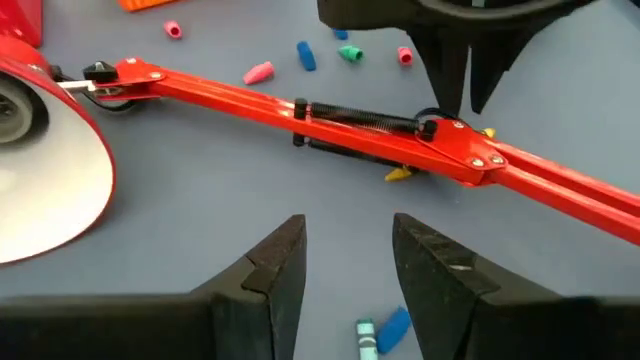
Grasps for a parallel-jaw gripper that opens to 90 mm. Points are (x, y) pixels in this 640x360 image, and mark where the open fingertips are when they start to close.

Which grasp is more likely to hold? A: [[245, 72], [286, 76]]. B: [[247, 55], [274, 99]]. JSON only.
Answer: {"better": "B", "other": "slips"}

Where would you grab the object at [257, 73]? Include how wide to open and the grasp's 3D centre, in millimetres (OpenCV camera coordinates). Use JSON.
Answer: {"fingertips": [[251, 65], [265, 89]], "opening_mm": 30, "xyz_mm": [-49, -81, 261]}

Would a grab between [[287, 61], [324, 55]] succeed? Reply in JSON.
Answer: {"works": true}

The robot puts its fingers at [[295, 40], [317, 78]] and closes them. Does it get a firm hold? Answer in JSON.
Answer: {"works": false, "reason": "slips"}

